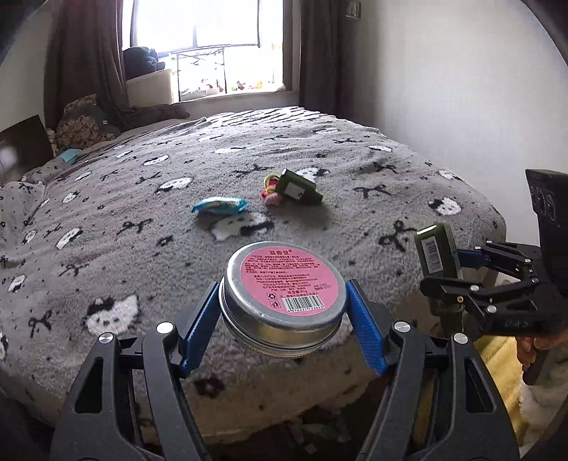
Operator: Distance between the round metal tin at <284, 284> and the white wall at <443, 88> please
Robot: ~1544 millimetres
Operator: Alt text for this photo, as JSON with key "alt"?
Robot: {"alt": "Black robot grippers holding a round metal tin and a dark green box over a bed with a grey patterned blanket"}
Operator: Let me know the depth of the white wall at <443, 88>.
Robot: ~874 millimetres
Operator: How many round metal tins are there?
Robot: There is one round metal tin.
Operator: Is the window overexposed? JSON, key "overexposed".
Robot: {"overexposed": true}
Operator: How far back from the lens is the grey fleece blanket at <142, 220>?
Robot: ~361 millimetres
